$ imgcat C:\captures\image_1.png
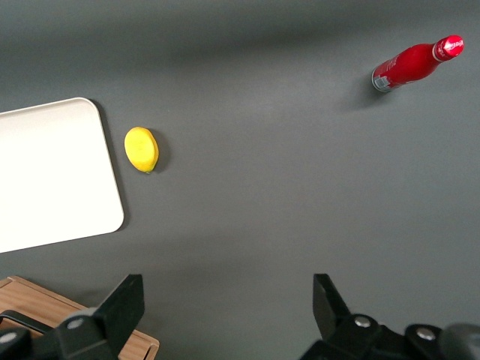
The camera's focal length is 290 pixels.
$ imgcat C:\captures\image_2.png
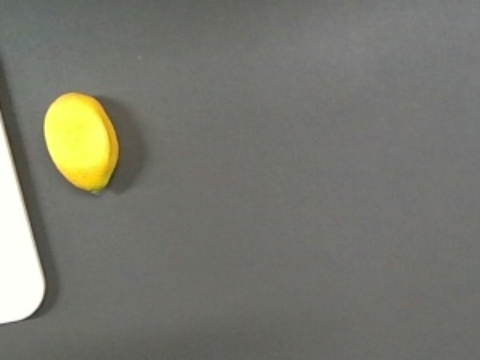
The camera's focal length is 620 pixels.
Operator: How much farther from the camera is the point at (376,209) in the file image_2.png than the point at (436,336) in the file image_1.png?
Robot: 476 millimetres
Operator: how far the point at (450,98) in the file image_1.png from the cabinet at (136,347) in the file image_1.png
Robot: ~794 millimetres
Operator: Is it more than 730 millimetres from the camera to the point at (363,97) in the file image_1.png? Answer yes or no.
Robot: No
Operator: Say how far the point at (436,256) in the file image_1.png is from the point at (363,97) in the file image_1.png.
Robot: ~366 millimetres
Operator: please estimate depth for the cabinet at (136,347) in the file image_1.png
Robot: ~572 millimetres
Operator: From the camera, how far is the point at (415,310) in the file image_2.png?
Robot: ~565 millimetres
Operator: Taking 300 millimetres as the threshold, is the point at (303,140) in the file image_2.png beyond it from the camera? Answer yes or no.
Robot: Yes
